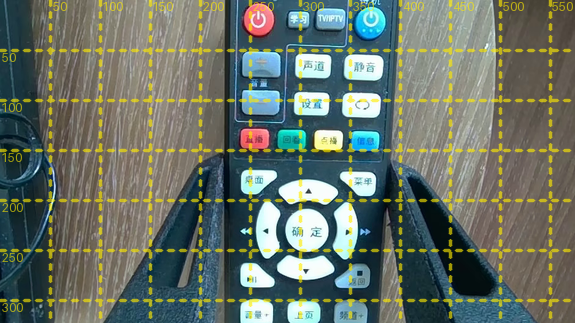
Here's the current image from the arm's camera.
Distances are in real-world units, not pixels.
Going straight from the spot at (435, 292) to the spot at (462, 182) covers 67 mm.
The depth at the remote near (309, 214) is 114 mm.
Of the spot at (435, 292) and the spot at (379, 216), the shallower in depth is the spot at (435, 292).
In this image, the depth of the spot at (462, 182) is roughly 135 mm.
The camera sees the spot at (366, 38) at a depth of 111 mm.
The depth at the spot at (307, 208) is 114 mm.
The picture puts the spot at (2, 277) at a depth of 127 mm.
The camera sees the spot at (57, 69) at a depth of 146 mm.
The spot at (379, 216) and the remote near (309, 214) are 20 mm apart.
